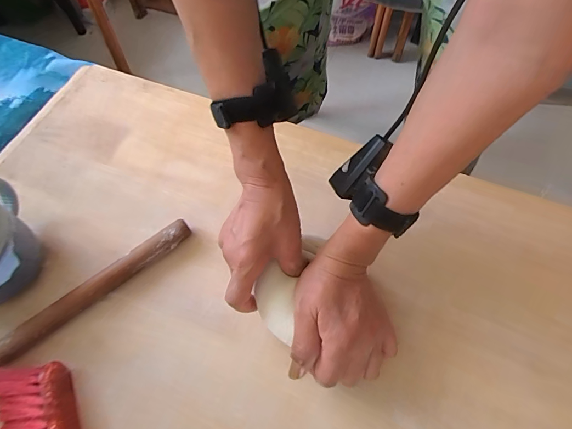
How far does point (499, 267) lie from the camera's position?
1.319 feet

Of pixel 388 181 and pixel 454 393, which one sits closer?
pixel 388 181

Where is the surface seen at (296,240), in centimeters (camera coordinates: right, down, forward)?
(1.1, 2.5, 33.5)

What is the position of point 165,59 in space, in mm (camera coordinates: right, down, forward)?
(-477, -615, 1373)

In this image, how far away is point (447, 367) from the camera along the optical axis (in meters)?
0.351

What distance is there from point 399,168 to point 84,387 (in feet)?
1.247

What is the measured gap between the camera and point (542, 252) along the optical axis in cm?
40.7

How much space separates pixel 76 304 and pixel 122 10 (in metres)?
1.286

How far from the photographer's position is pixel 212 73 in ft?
0.943

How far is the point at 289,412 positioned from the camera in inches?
13.40

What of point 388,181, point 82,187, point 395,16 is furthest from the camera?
point 395,16

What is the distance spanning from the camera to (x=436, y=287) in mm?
396

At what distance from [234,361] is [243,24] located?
12.59 inches

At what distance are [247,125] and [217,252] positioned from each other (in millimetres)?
175

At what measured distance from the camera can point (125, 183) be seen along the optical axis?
1.540 feet

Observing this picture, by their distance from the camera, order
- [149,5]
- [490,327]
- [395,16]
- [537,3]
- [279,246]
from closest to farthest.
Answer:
[537,3] < [279,246] < [490,327] < [395,16] < [149,5]

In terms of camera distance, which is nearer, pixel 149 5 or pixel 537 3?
pixel 537 3

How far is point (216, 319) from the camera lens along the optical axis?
1.251 feet

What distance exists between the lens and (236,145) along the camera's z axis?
12.36 inches

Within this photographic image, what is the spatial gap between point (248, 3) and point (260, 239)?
0.658ft

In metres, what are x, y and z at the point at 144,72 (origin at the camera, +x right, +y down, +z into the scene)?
(-0.559, -0.560, 1.365)

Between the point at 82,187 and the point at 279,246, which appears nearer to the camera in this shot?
the point at 279,246

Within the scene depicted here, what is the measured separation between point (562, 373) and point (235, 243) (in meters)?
0.345
